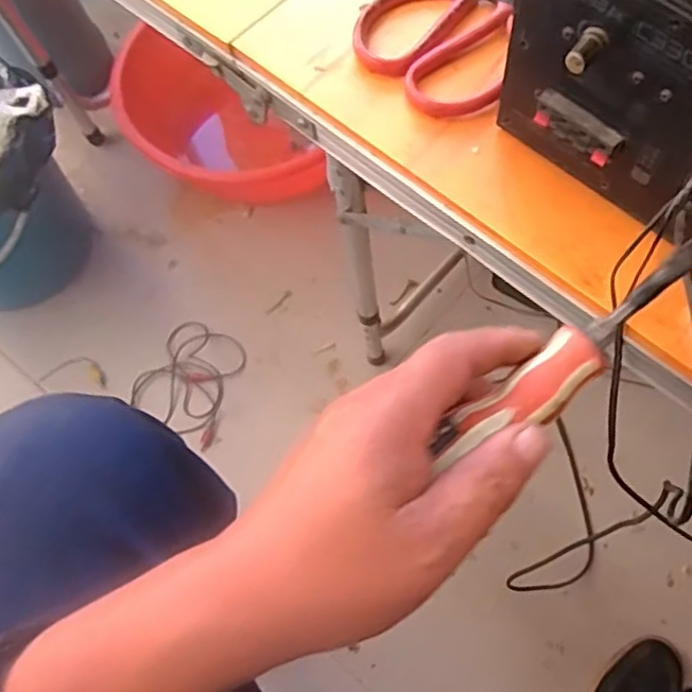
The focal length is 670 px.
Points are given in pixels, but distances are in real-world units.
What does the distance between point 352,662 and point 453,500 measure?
0.649 metres

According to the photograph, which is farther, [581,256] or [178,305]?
[178,305]

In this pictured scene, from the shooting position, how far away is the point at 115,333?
39.24 inches

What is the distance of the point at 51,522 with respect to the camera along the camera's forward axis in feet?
1.377

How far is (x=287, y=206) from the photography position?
1038mm

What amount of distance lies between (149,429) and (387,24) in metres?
0.308

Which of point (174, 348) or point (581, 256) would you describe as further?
point (174, 348)

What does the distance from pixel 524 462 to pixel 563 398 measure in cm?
3.5

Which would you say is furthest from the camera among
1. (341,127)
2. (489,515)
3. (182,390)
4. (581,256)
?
(182,390)

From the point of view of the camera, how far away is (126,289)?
39.97 inches

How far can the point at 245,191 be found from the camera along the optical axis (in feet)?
3.463

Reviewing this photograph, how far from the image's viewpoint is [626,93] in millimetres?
311

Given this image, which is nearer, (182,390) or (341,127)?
(341,127)

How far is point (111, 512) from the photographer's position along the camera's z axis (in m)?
0.427

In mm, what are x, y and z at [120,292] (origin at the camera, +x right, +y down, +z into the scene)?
(-310, -74, 1017)

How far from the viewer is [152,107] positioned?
105.3 centimetres

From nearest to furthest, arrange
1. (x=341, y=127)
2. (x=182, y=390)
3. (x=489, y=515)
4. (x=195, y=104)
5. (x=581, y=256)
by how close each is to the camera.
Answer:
(x=489, y=515)
(x=581, y=256)
(x=341, y=127)
(x=182, y=390)
(x=195, y=104)

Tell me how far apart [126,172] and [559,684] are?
97.9 centimetres

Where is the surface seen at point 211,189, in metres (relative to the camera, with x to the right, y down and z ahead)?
(-0.191, -0.231, 1.052)

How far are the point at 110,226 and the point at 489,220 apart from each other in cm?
81.8

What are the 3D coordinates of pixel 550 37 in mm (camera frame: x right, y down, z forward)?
(102, -152, 324)

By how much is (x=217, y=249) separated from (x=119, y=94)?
23.8 centimetres

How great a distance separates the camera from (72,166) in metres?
1.088
